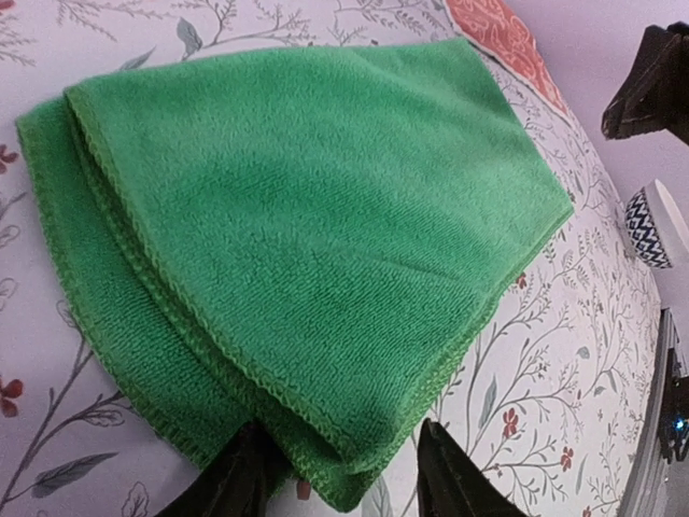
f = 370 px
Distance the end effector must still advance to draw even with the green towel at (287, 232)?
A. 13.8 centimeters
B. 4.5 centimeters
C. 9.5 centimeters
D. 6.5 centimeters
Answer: B.
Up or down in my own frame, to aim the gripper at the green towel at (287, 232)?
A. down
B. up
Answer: B.
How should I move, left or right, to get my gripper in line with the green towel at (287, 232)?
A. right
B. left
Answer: B.
